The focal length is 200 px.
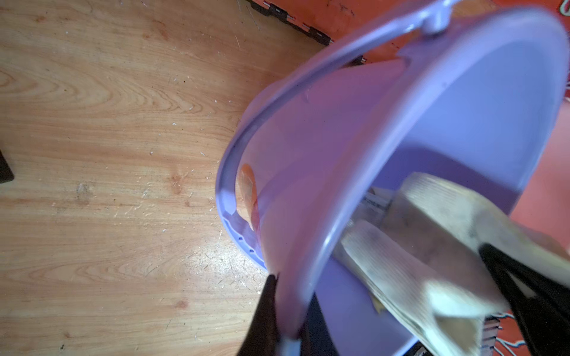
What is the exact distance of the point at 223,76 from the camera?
0.279 meters

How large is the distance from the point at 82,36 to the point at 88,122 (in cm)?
9.1

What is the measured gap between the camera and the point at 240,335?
32.7 cm

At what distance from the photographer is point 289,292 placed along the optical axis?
63 mm

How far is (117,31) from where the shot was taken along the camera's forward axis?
23.9 cm

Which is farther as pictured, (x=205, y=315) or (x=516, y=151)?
(x=205, y=315)

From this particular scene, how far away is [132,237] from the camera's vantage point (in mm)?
265

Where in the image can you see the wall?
[462, 107]

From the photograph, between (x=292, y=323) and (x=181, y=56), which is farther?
(x=181, y=56)

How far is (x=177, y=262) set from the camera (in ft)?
0.938

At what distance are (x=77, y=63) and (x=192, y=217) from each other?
0.216 metres

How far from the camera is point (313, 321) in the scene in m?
0.061

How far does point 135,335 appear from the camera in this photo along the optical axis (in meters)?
0.279

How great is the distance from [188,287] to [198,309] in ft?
0.126

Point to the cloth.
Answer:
[432,234]

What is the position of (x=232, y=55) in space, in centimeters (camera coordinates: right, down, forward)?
(-7.6, -15.4, 28.0)

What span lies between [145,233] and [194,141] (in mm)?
133

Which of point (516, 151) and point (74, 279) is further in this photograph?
point (74, 279)

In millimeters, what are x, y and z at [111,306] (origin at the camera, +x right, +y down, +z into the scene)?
(-236, 167, 266)
